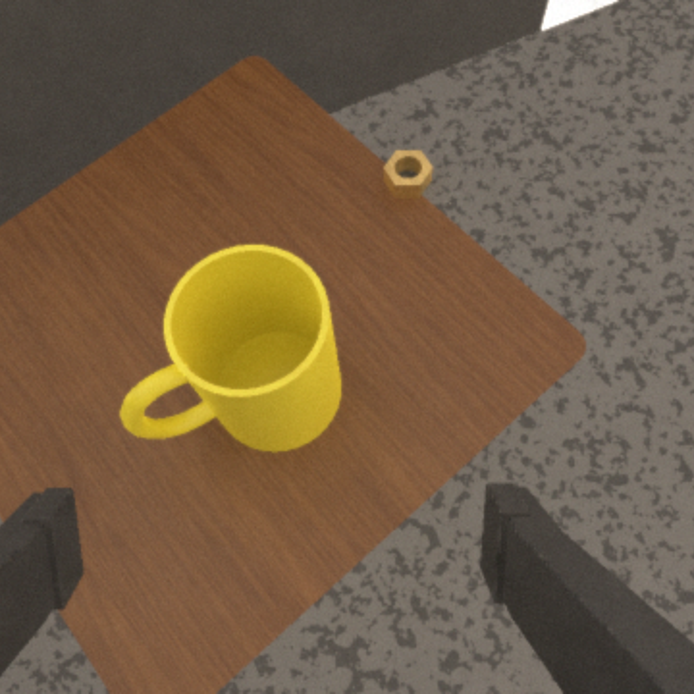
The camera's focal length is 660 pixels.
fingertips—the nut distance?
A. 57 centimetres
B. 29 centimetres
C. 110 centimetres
B
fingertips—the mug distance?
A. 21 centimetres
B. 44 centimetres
A
